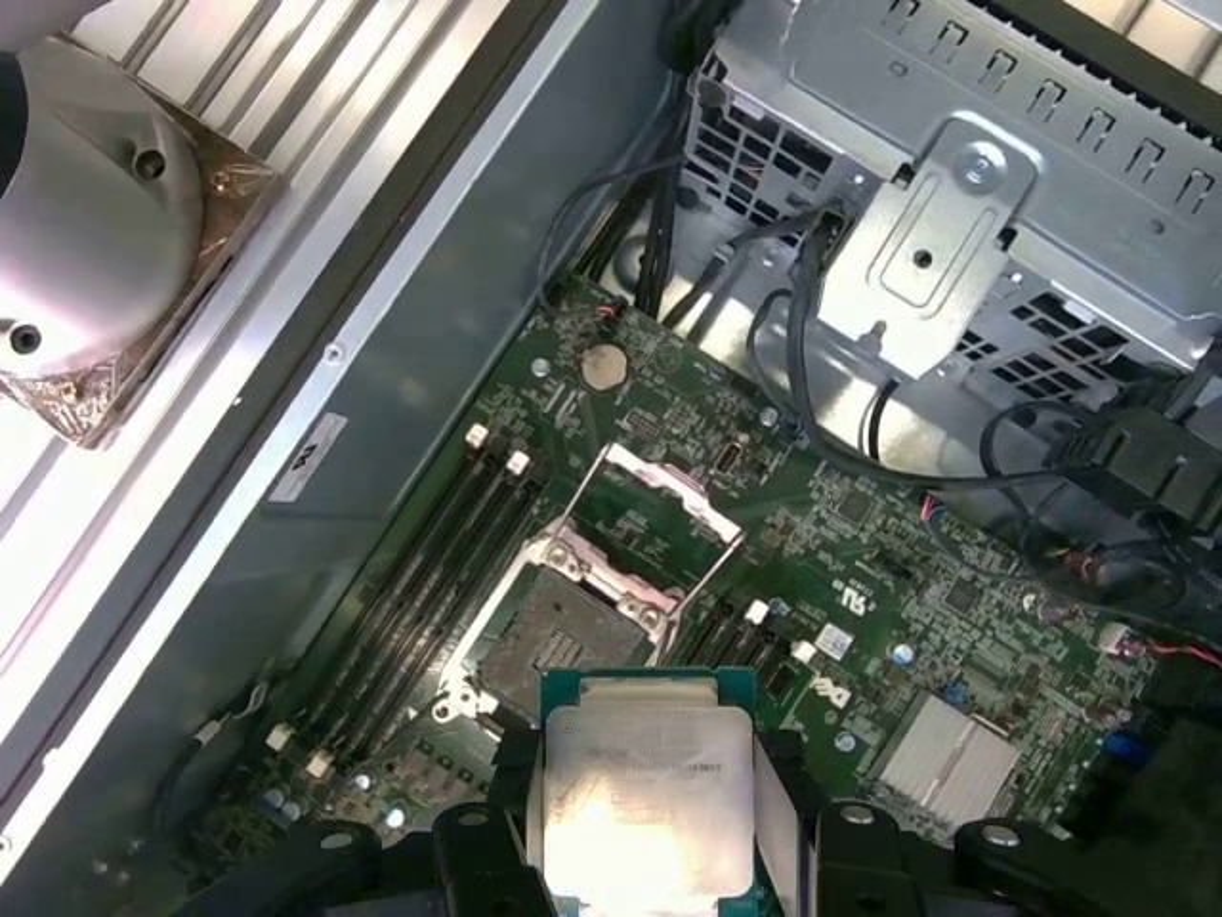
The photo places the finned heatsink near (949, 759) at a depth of 0.308 m.
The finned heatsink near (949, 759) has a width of 0.050 m.
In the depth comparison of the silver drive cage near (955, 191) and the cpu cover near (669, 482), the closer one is the silver drive cage.
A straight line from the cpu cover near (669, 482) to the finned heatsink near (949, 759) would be 0.161 m long.
